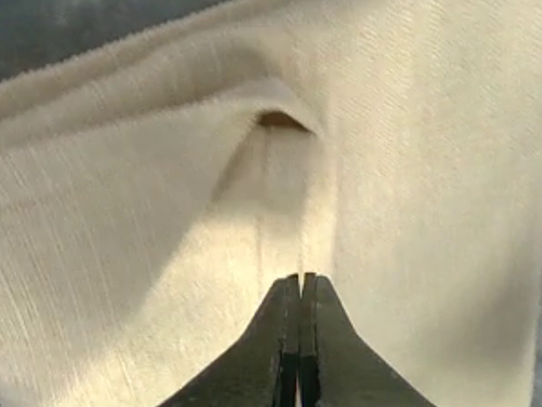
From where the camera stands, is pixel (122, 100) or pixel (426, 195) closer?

pixel (122, 100)

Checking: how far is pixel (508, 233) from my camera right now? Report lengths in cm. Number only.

24.0

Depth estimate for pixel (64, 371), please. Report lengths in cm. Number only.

17.5

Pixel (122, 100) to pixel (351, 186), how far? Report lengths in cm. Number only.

6.9

